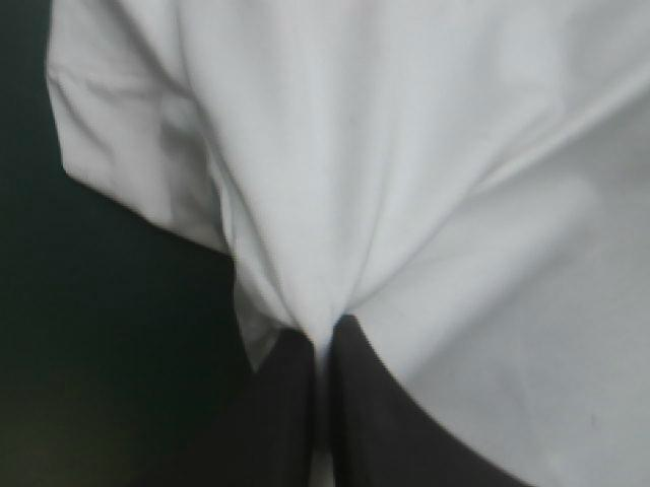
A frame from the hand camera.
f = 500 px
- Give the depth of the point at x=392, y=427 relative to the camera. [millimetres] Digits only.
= 72
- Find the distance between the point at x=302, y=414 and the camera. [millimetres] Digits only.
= 81
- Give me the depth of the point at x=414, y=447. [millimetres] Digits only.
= 67
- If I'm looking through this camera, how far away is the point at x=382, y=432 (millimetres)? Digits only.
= 71
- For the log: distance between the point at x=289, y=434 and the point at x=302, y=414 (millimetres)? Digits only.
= 10
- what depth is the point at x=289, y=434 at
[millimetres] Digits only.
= 71
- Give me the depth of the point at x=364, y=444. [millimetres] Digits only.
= 68
